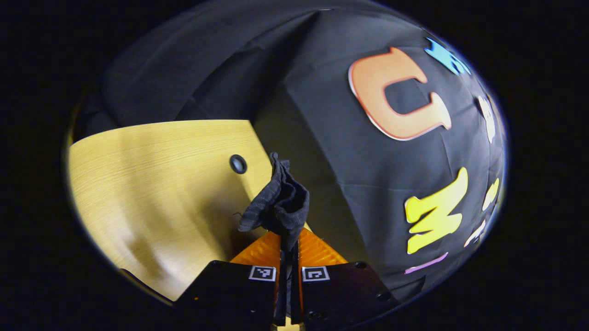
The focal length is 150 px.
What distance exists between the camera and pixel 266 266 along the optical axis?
0.068m

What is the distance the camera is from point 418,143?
0.284 meters

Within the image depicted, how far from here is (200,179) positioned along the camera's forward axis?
0.265 meters

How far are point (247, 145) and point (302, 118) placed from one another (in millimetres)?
190

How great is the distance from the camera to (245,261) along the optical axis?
71mm

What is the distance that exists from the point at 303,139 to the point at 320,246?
0.334 metres

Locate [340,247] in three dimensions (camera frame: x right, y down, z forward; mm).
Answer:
(174, 334, 464)

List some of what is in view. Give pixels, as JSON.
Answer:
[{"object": "jeans", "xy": [278, 202]}, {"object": "table", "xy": [156, 193]}]

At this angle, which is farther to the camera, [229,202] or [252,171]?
[252,171]

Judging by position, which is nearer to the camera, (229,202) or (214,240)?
(214,240)

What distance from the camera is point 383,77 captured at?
0.264 meters

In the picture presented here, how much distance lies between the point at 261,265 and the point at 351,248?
1.688 ft

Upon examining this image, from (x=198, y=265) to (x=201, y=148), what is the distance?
289 millimetres

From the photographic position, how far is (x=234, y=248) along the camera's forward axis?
248 millimetres

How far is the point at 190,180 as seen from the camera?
244 mm

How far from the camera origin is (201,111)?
45.9 centimetres

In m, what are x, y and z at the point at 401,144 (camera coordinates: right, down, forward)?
(0.276, -0.074, 0.303)

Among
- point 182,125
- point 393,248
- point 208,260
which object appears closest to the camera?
point 208,260
